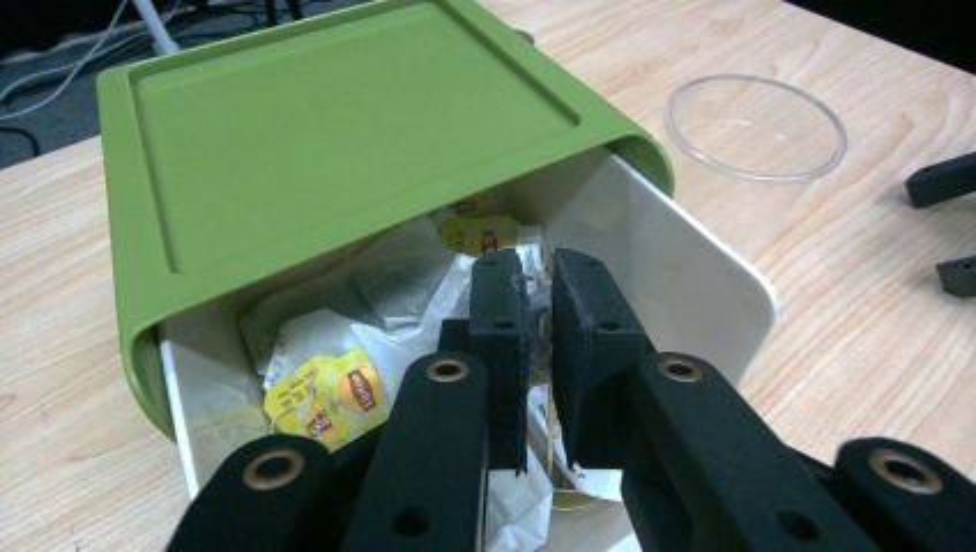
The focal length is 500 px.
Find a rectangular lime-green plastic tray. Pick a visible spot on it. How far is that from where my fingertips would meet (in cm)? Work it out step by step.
Where the fingertips would meet: pixel (530, 309), depth ≈ 11.4 cm
Rectangular lime-green plastic tray: pixel (293, 134), depth ≈ 15.3 cm
Forward = object depth - fingertip depth = 15.3 - 11.4 = 3.9 cm
Right of the fingertips ≈ -7.0 cm
Down from the fingertips ≈ -5.1 cm
Straight-line distance = √(forward² + right² + down²) = √(3.9² + (-7.0)² + (-5.1)²) = 9.5 cm
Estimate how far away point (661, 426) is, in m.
0.065
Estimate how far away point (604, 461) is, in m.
0.084
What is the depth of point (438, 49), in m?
0.182
